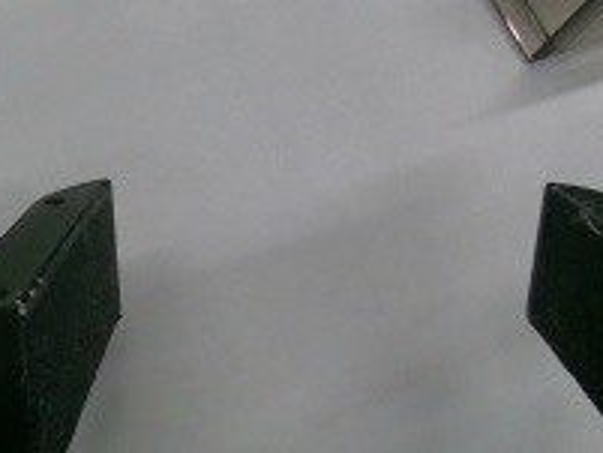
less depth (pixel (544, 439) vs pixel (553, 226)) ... Pixel (553, 226)
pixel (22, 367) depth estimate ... 6.4 cm
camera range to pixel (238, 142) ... 13.0 cm
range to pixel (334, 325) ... 12.2 cm
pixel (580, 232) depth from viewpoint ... 8.7 cm
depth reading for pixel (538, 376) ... 12.5 cm
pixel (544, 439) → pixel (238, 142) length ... 8.0 cm
